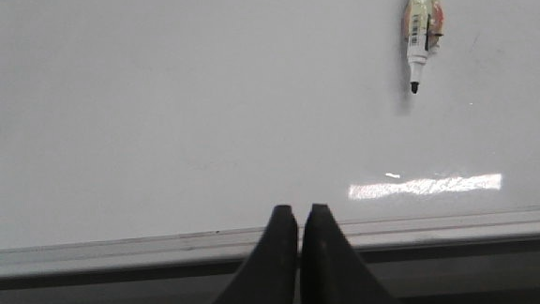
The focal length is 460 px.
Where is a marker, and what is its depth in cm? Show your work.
Position in the image: (424, 20)
Endpoints: (409, 4), (439, 4)
Span in pixels = 439 - 409 = 30 px
Physical span: about 2.3 cm
Distance = focal length * physical span / span in pixels = 460 * 2.3 / 30 = 35.3 cm
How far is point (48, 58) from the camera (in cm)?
36.6
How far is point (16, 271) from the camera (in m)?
0.324
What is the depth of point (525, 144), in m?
0.336
